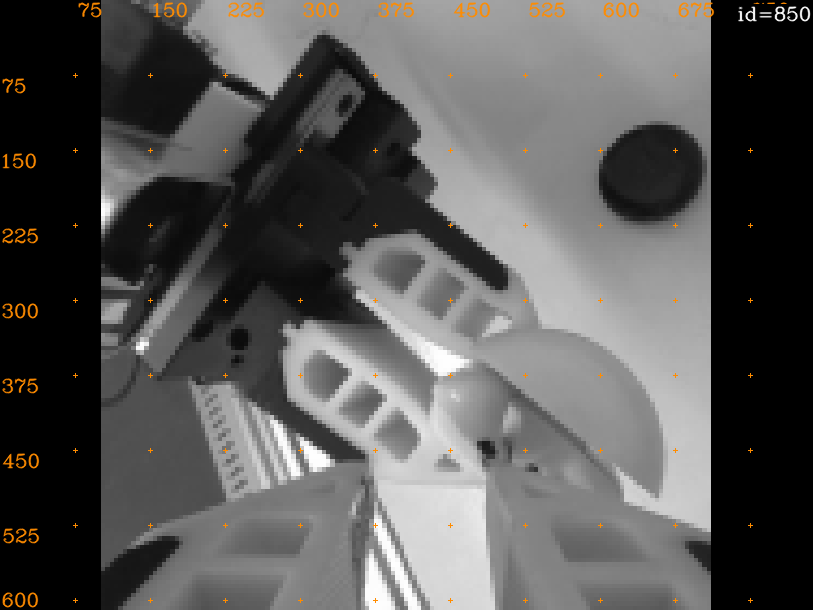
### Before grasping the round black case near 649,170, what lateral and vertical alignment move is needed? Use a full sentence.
Aiming the tool tip at the round black case near 649,170 without moving forward requires 10.9 cm right and 2.2 cm up.

